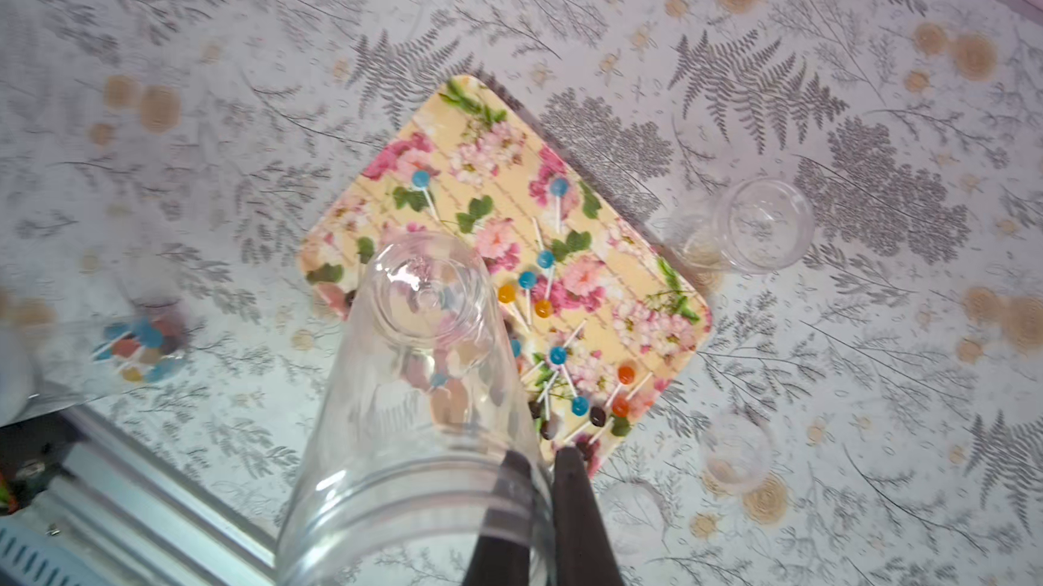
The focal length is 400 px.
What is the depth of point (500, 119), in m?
0.357
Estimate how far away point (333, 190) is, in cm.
35.9
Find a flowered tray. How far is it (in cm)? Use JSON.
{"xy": [624, 300], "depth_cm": 34.6}
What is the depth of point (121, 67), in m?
0.367
